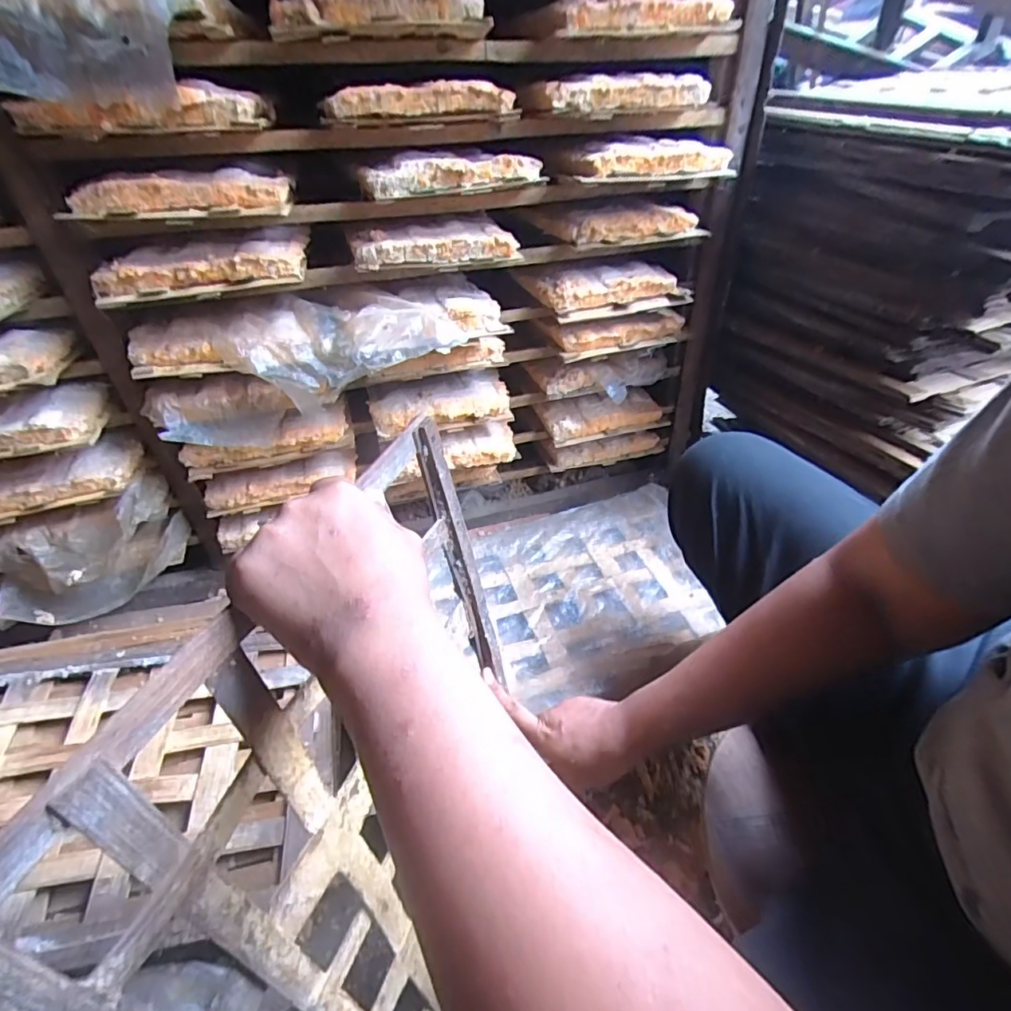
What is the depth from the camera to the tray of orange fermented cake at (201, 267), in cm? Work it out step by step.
Opposite edges: (90, 281), (306, 252)
Actual size across the line of sight: about 26.8 cm
Size in pixels = sqrt((306 - 90)^2 + (281 - 252)^2) = 218 px
Focal length: about 530 px
Depth = focal length * actual size / size in pixels = 530 * 26.8 / 218 = 65.2 cm
